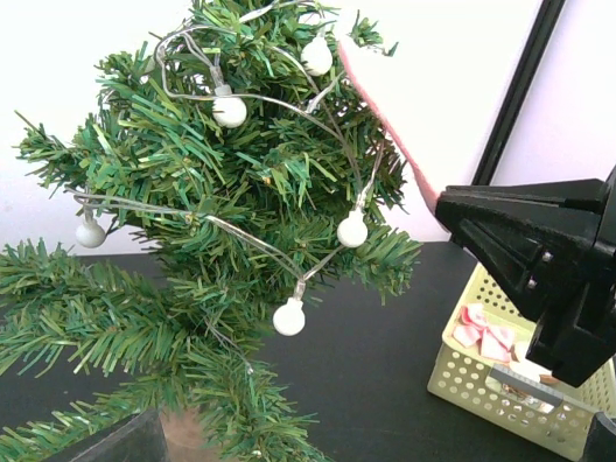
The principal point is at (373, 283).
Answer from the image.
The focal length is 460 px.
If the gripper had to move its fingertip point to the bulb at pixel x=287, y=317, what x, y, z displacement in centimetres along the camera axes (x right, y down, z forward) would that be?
(-4.3, -1.7, 12.5)
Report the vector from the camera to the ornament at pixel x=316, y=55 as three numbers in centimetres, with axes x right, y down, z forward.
(-2.8, -11.2, 22.2)
